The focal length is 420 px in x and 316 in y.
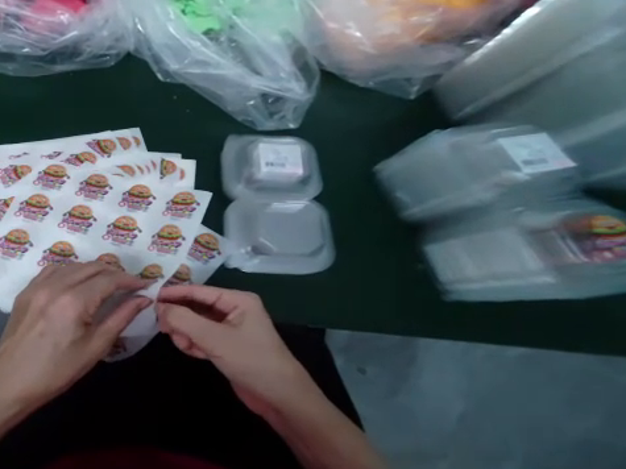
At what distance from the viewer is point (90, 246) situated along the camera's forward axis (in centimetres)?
37.5

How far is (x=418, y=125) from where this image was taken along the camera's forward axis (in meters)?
0.578

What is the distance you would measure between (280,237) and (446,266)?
15.6 centimetres

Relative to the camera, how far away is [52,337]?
10.34 inches

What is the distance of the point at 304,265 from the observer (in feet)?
1.374

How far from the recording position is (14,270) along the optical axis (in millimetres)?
342

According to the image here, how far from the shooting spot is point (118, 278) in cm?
32.4

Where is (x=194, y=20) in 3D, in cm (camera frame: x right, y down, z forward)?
(-12.5, -35.9, 48.4)

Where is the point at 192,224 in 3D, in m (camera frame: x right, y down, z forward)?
(-0.103, -0.007, 0.396)

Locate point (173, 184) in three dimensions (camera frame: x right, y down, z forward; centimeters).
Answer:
(-13.0, -6.2, 42.2)

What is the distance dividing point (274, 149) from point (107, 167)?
170 mm

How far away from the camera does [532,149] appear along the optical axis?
40.4cm

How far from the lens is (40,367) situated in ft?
0.851

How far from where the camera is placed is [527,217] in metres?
0.413
